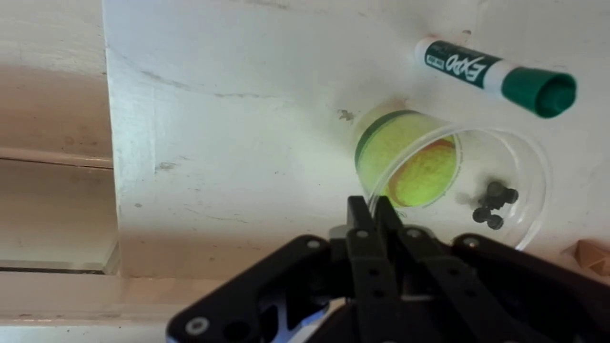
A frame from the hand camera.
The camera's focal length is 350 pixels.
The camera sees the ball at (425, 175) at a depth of 200 millimetres.
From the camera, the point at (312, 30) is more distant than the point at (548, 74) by 86 millimetres.
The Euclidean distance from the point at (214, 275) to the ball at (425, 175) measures 206 millimetres.
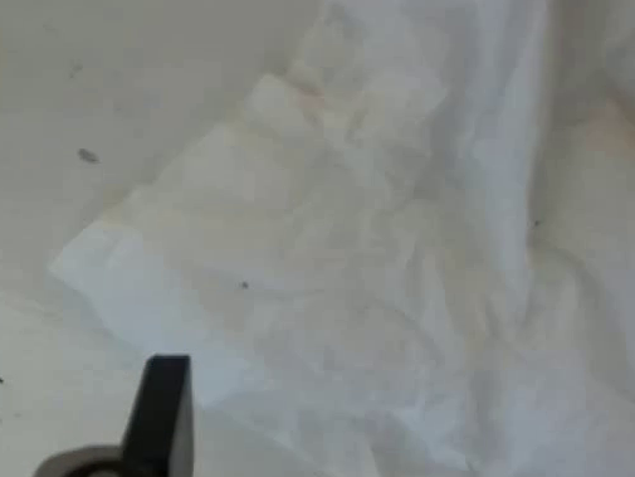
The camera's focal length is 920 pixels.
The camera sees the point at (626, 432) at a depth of 271 millimetres.
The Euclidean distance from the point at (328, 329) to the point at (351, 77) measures 71 millimetres.
